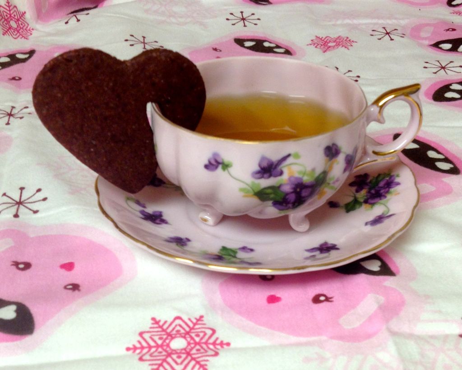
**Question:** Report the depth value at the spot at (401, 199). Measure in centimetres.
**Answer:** 36.7 centimetres.

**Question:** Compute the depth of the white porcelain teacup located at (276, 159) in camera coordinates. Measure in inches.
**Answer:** About 12.7 inches.

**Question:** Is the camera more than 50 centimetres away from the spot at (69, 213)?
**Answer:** No.

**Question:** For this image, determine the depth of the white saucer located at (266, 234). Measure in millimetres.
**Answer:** Somewhere near 360 millimetres.

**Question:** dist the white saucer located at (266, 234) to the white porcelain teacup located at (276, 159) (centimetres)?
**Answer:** I'd say 4.9 centimetres.

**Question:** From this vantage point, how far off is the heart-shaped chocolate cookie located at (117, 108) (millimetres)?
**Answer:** Roughly 341 millimetres.

